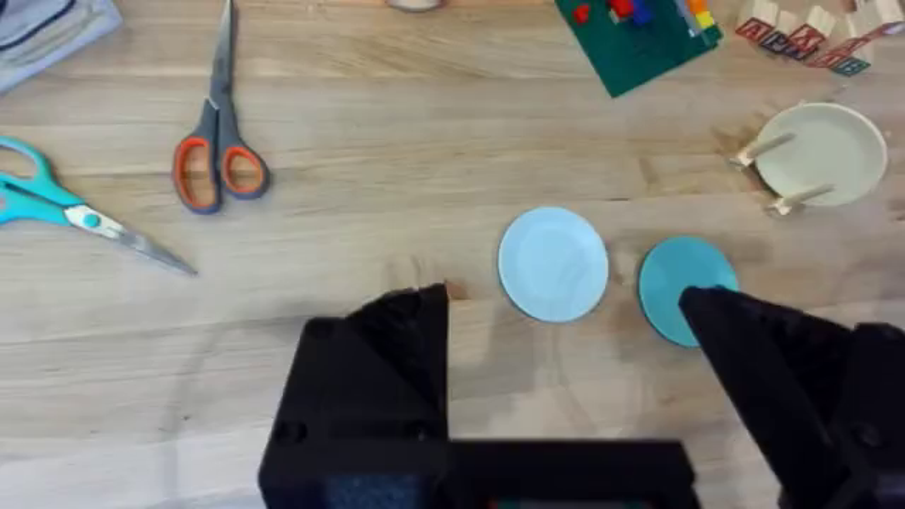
Q: Compute the depth of the plate located at (552, 262) in camera coordinates. Use metres. Just the number.
A: 0.512
Q: Teleop here, how wide is the plate located at (552, 262) so I can set the jaws? Use metres. Just the number.
A: 0.113
